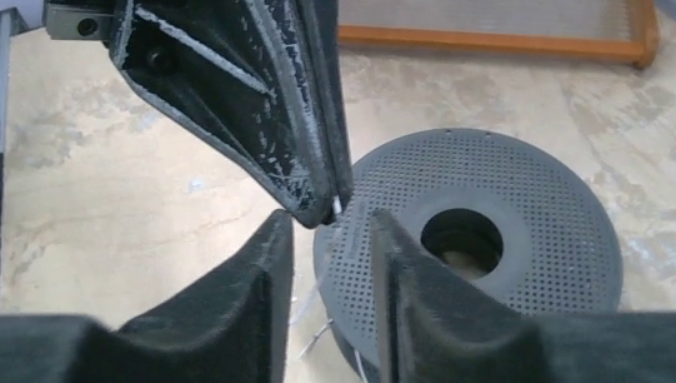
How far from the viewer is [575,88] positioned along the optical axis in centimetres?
51.8

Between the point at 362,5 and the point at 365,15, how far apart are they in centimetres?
1.9

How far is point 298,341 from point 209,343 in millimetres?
361

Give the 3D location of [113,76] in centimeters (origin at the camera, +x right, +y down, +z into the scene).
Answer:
(-25.3, -12.9, 60.3)

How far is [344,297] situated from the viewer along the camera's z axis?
0.348 meters

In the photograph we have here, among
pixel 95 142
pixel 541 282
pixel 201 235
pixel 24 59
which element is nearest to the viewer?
pixel 541 282

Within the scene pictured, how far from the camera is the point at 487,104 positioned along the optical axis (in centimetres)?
51.7

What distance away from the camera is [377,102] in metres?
0.536

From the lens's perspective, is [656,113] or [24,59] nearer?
[656,113]

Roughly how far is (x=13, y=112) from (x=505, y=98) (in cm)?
52.2

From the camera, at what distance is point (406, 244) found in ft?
0.378

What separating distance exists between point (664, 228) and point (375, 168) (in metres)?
0.234

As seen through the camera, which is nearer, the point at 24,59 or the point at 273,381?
the point at 273,381

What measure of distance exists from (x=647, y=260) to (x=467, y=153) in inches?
6.29

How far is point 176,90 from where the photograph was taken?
6.38 inches

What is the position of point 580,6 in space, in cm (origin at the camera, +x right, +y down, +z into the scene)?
(26.5, -20.1, 58.0)

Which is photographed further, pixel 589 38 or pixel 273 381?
pixel 589 38

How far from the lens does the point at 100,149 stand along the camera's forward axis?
54.0 centimetres

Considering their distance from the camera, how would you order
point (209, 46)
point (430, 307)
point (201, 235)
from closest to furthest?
1. point (430, 307)
2. point (209, 46)
3. point (201, 235)

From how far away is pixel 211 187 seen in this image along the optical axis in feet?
1.632

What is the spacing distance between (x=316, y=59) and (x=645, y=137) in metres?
0.437

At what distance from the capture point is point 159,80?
0.534 feet

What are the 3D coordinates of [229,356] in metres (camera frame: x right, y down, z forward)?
(-0.013, 0.019, 0.064)
